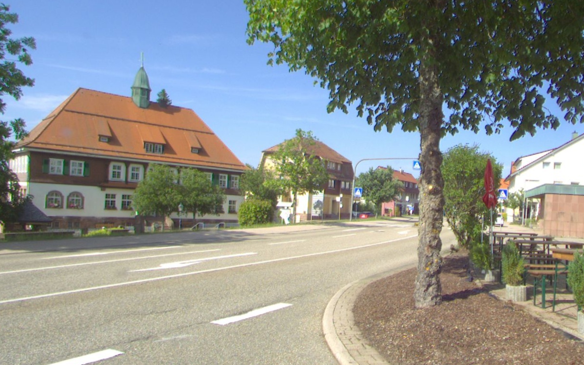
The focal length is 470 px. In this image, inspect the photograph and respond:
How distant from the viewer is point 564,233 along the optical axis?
96.6 feet

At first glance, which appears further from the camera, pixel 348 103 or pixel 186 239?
pixel 186 239

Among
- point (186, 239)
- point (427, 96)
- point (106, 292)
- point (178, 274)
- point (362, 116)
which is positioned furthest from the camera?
point (186, 239)

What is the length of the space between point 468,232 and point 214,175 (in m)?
56.8

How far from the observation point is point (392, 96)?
8.77 m

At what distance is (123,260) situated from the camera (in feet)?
41.9

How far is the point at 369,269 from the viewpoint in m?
12.0

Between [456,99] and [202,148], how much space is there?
64.8 meters

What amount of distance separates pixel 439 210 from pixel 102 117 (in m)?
65.0

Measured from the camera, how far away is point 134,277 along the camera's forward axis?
10.1m

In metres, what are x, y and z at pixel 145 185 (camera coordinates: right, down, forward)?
(-16.04, 0.39, 55.14)

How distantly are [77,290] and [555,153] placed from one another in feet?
215

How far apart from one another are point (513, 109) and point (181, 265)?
880 centimetres

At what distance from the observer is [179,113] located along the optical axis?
73.4 m

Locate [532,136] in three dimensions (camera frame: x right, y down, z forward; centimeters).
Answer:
(374, -70, 692)

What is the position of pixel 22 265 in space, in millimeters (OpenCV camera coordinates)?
(-6108, 1857, 11738)

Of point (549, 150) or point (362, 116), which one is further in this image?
point (549, 150)

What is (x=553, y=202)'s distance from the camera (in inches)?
1174

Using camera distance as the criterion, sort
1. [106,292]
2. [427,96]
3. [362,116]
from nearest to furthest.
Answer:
1. [427,96]
2. [106,292]
3. [362,116]

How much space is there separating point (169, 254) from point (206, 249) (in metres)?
1.84

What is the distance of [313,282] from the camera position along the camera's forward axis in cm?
981

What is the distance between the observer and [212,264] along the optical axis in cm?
1244

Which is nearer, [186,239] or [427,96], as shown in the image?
[427,96]
